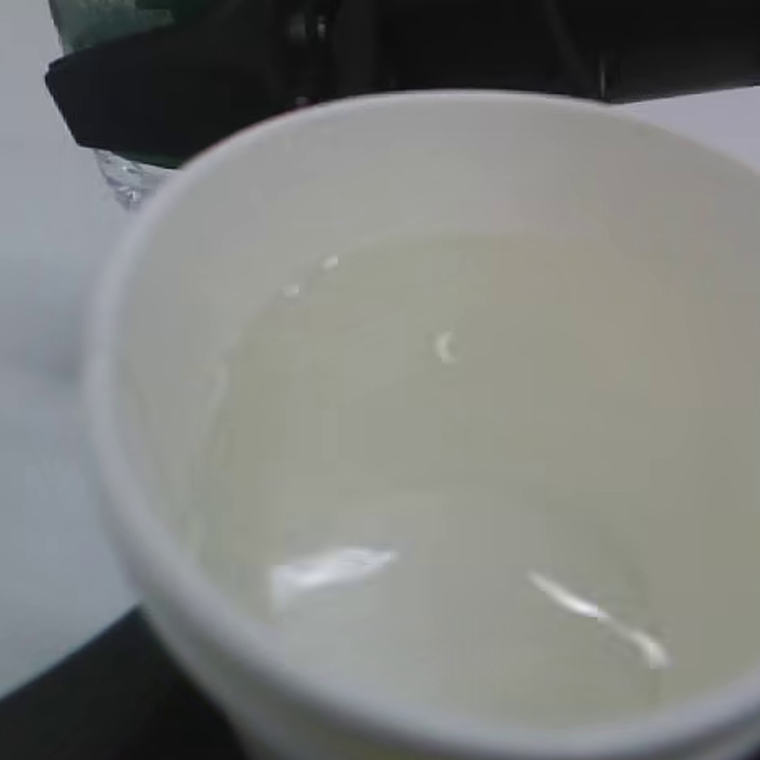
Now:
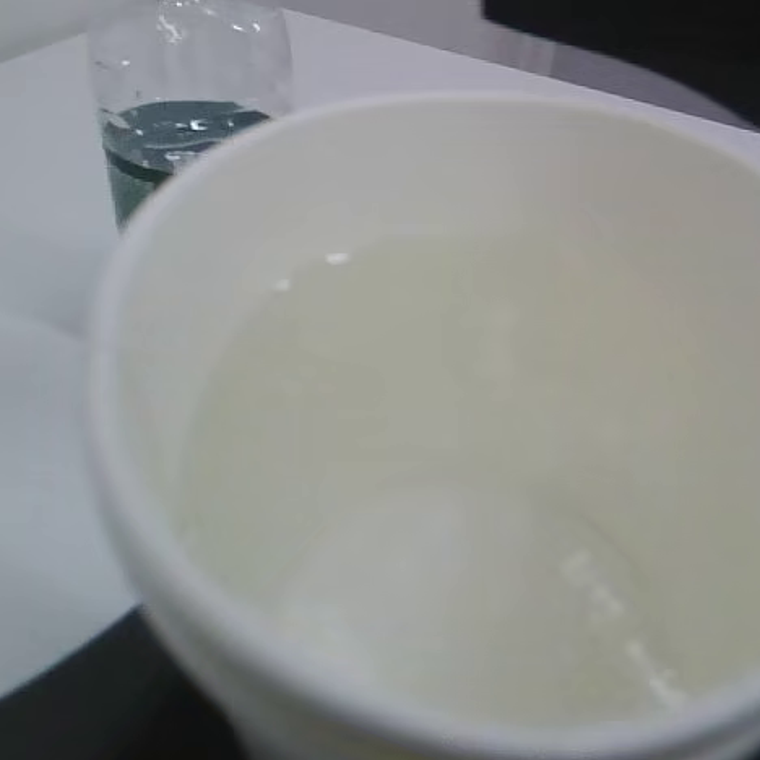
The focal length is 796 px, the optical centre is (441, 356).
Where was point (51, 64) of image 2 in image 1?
out of view
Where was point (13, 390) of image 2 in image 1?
out of view
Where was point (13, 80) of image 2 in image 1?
out of view
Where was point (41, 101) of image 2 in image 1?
out of view
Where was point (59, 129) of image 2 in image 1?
out of view
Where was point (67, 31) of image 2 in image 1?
out of view
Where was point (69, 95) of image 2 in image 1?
out of view
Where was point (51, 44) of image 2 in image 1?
out of view
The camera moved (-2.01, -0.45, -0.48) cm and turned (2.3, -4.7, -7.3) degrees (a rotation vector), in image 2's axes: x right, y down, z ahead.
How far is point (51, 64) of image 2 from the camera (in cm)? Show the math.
Match in image 1: out of view, so can't triangulate
Depth by eye: about 49.5 cm
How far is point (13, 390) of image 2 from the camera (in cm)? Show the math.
Match in image 1: out of view, so can't triangulate
Depth by eye: about 28.0 cm
